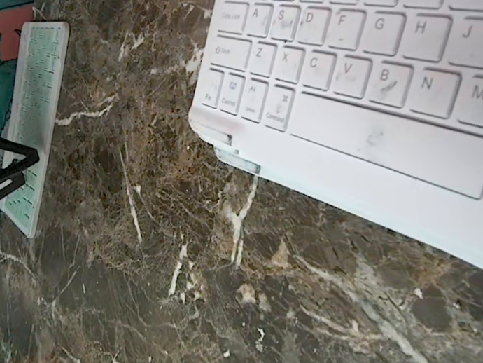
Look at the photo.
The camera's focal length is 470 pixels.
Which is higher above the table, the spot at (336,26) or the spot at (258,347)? The one that's higher is the spot at (336,26).
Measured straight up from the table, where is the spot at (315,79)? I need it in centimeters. Measured up from the table, the spot at (315,79) is at 4.9 cm.
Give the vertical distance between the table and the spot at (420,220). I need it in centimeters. Relative to the table, the height of the spot at (420,220) is 4.6 cm.
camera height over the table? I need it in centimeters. The lens's height over the table is 21.4 cm.
